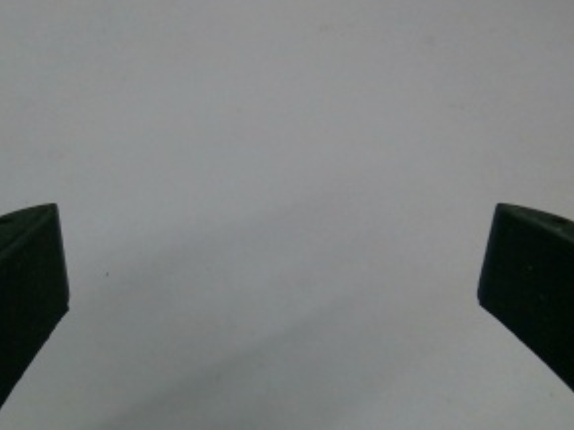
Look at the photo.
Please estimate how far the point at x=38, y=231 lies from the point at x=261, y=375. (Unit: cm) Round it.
About 12cm, straight-line.
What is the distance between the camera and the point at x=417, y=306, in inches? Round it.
8in.
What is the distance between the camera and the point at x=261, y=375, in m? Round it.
About 0.17m.
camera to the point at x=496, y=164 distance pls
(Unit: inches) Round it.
Approximately 10in.
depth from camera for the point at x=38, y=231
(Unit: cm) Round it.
Roughly 8cm from the viewpoint.
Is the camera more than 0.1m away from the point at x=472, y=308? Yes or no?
Yes
